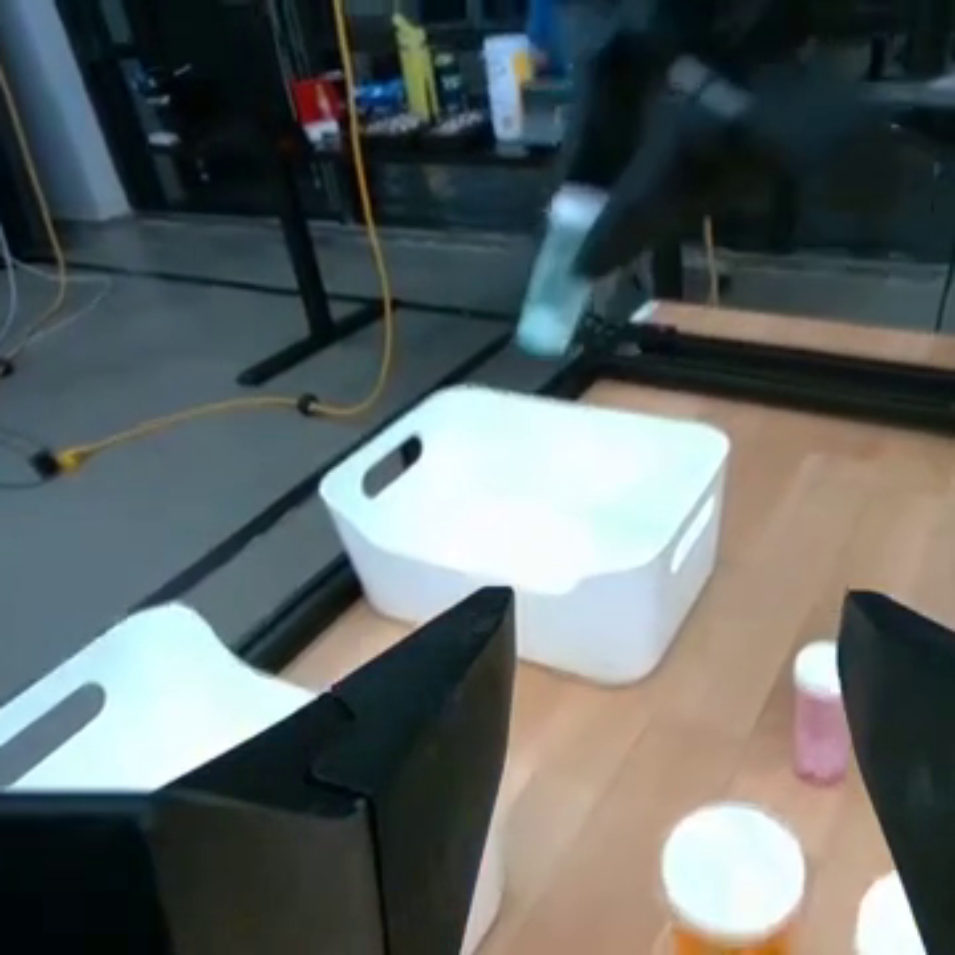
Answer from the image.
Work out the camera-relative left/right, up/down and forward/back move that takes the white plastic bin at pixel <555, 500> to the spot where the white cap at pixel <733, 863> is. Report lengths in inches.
Right: 2.8 in, down: 4.5 in, back: 10.7 in.

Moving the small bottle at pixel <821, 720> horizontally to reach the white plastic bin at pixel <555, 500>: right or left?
Left.

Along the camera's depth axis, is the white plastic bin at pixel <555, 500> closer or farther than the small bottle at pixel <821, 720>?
Farther.

